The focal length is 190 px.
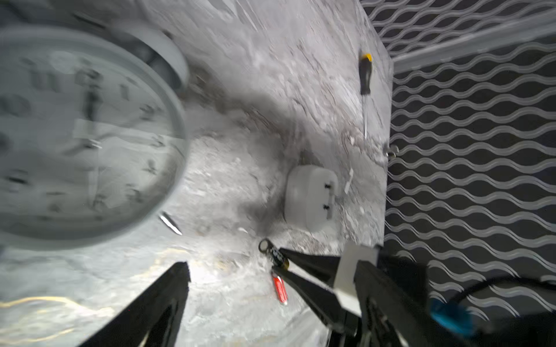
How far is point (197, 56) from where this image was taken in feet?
0.619

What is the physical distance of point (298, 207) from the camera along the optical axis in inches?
10.66

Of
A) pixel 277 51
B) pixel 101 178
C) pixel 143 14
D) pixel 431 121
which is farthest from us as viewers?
pixel 431 121

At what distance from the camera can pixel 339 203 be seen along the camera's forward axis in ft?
1.335

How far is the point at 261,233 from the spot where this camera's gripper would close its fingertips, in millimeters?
163

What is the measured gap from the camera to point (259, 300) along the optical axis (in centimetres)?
25.4

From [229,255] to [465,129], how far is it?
742 millimetres

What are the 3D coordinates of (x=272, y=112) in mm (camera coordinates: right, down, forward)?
(-2, -65, 261)

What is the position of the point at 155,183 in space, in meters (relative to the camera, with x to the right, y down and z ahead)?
(-0.077, 0.012, 0.127)

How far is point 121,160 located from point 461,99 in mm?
840

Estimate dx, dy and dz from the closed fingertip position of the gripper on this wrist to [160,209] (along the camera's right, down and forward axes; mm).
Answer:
(-73, -23, 30)

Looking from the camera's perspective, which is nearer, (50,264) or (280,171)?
(50,264)

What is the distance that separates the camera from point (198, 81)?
0.190 metres

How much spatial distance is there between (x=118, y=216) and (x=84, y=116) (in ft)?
0.178

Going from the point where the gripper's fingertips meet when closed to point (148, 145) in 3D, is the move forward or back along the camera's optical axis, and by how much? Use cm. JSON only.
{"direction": "forward", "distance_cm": 2.8}

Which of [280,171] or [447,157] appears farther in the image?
[447,157]

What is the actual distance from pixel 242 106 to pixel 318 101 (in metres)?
0.168

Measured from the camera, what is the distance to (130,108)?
0.376 ft

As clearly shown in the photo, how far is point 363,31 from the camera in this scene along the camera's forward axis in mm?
478

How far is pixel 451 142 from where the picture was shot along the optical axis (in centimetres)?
59.4

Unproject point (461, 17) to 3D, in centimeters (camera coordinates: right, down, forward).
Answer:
(50.8, -37.3, 52.3)

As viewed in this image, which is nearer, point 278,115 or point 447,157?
point 278,115

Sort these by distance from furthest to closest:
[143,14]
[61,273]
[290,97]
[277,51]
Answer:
1. [290,97]
2. [277,51]
3. [143,14]
4. [61,273]

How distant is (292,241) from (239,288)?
0.102m

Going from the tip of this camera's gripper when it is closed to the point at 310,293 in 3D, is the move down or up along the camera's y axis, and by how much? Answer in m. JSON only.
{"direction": "down", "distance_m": 0.070}

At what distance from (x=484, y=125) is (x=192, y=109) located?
771 millimetres

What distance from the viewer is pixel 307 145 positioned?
320 millimetres
